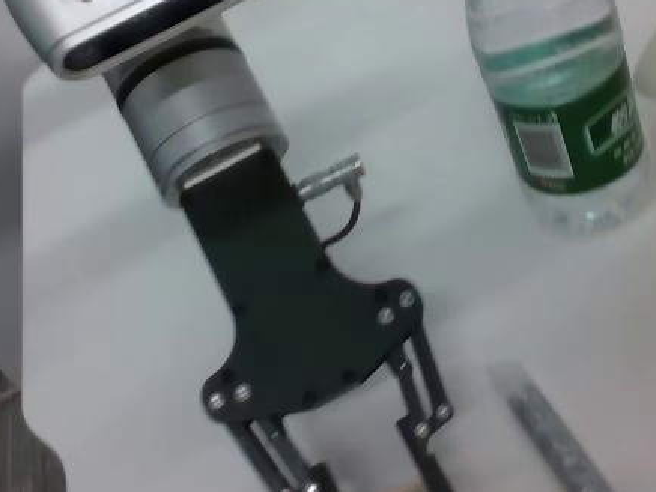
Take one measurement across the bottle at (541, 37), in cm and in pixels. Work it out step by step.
Real size ~ 5.8 cm
Edges: (475, 54), (619, 18)
Size in pixels = sqrt((619 - 475)**2 + (54 - 18)**2) = 148 px
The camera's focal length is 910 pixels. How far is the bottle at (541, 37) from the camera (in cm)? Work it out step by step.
Depth = focal length * real size / size in pixels = 910 * 5.8 / 148 = 35.7 cm
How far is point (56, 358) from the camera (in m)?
0.512
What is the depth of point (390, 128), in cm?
54.3
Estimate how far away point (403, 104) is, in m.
0.554
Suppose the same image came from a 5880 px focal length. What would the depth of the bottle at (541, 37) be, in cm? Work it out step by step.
Depth = focal length * real size / size in pixels = 5880 * 5.8 / 148 = 230.4 cm
